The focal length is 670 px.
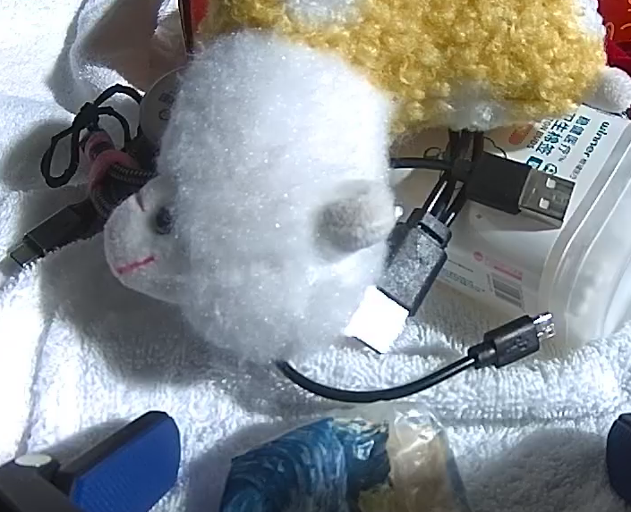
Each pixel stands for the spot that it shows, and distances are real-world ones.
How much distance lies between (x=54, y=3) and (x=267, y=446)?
0.316m

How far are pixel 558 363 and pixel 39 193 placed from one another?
7.34 inches

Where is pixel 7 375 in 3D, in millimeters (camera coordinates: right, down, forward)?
(-78, 29, 154)

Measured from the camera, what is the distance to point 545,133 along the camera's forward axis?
17.3 cm

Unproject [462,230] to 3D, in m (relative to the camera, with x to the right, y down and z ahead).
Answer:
(0.036, -0.006, 0.162)

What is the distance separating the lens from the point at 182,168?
132 mm

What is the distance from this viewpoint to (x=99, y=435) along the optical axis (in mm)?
149

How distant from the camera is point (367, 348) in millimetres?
158

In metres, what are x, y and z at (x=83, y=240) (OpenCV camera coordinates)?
(-0.068, -0.004, 0.187)

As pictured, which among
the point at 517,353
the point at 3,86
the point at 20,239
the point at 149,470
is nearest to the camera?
the point at 149,470

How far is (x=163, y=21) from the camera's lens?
13.35 inches

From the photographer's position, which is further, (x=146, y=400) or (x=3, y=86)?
(x=3, y=86)

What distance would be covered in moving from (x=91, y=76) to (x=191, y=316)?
0.199m

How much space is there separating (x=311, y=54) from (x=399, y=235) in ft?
0.157

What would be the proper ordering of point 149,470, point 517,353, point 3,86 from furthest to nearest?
point 3,86
point 517,353
point 149,470

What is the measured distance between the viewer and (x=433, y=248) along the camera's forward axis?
0.160 m

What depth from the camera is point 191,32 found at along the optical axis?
253 mm

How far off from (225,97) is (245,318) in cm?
4.6

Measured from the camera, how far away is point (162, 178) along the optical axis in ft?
0.446

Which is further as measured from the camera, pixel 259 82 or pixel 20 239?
pixel 20 239

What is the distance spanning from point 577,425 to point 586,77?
0.084 m

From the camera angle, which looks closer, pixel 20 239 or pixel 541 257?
pixel 541 257

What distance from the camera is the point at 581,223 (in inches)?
6.11
